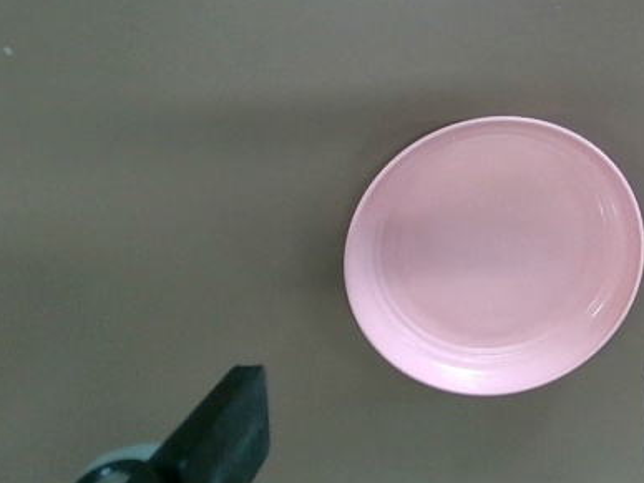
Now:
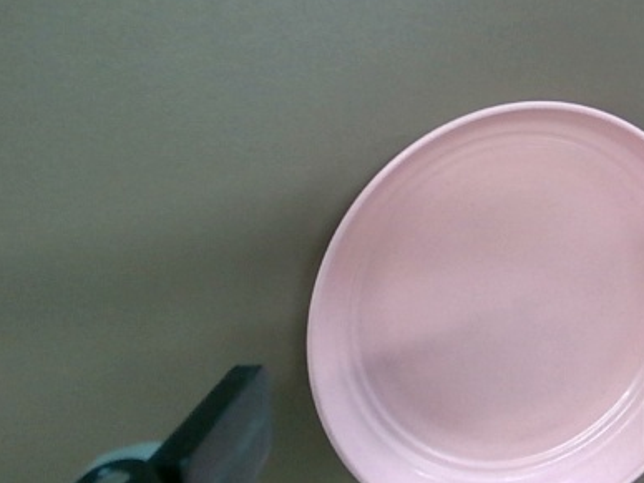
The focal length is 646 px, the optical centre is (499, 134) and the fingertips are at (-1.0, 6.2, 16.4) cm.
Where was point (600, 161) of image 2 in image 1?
[568, 163]
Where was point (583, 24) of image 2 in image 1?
[574, 59]
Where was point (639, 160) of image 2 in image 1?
[596, 168]
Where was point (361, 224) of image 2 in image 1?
[394, 174]
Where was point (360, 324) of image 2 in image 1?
[383, 240]
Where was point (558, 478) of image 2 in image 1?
[499, 367]
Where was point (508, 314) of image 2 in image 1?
[486, 252]
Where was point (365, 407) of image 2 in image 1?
[378, 291]
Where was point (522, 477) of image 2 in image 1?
[476, 360]
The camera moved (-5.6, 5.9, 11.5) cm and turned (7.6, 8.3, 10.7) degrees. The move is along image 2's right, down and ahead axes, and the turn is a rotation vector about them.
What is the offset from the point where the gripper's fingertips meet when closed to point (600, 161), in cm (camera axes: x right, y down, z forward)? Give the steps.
Match in image 1: (568, 163)
Lens distortion: small
Without the rotation = (568, 163) rotated by (-7.6, -8.3, -10.7) degrees = (487, 244)
Parallax in x = 487 - 600 = -113 px
Pixels from centre = 487 - 499 = -12 px
Depth = (focal length * move right - pixels from centre * move ahead) / parallax = (646 * (-5.6) - (-12) * 11.5) / (-113) = (-3617.6 - (-138)) / (-113) = -3479.6 / (-113) = 30.8 cm
Right of the camera = (x - centre x) * depth / focal length = (600 - 499) * 30.8 / 646 = 4.8 cm
Down from the camera = (y - centre y) * depth / focal length = (161 - 134) * 30.8 / 646 = 1.3 cm
Offset = (right, down, depth) - fingertips = (4.8, 1.3, 30.8) - (-1.0, 6.2, 16.4) = (5.8, -4.9, 14.4) cm
Is that point where the fingertips would close? no
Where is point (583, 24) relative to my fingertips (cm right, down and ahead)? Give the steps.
Match in image 1: (574, 59)
Lens distortion: small
Without the rotation = (574, 59) rotated by (-7.6, -8.3, -10.7) degrees = (473, 141)
Parallax in y = 141 - 24 = 117 px
Pixels from centre = 141 - 134 = 7 px
Depth = (focal length * move down - pixels from centre * move ahead) / parallax = (646 * 5.9 - 7 * 11.5) / 117 = (3811.4 - 80.5) / 117 = 3730.9 / 117 = 31.9 cm
Right of the camera = (x - centre x) * depth / focal length = (583 - 499) * 31.9 / 646 = 4.1 cm
Down from the camera = (y - centre y) * depth / focal length = (24 - 134) * 31.9 / 646 = -5.4 cm
Offset = (right, down, depth) - fingertips = (4.1, -5.4, 31.9) - (-1.0, 6.2, 16.4) = (5.1, -11.6, 15.5) cm
Is that point where the fingertips would close? no
